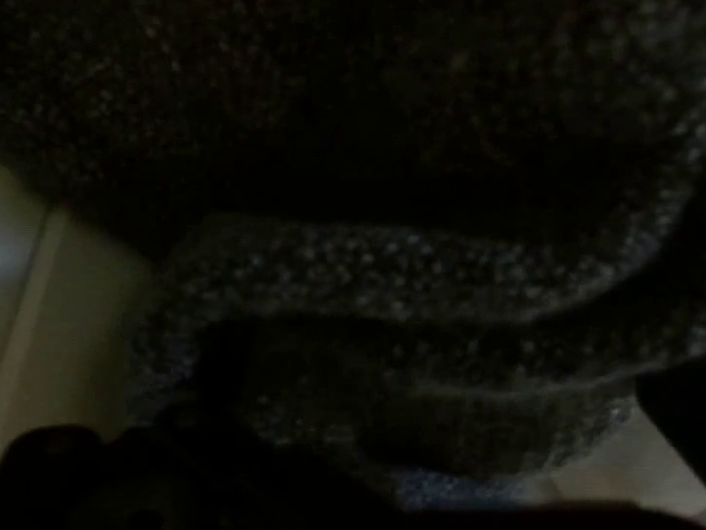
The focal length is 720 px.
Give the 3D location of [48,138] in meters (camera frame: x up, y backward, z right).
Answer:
(0.023, -0.128, -0.055)

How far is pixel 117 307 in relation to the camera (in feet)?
0.505

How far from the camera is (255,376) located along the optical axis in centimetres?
13.9

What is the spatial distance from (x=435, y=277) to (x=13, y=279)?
86mm

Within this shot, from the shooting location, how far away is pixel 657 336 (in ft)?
0.387

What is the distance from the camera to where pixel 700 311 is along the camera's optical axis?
11.6 centimetres

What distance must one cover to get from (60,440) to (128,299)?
0.176 ft

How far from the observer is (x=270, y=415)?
0.141 meters

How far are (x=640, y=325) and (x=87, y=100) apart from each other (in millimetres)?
101

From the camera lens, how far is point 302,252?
11.0 centimetres

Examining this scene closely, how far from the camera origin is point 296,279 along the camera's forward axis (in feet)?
0.361

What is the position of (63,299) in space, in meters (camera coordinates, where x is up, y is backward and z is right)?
(-0.007, -0.146, -0.060)

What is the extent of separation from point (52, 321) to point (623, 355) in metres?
0.109

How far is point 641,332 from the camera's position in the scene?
11.8 centimetres

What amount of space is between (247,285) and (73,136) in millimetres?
47

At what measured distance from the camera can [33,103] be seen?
0.407 feet

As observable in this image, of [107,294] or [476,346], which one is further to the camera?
[107,294]

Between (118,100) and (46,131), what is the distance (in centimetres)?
1.5

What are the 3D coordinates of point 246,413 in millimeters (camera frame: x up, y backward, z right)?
(-28, -137, -20)
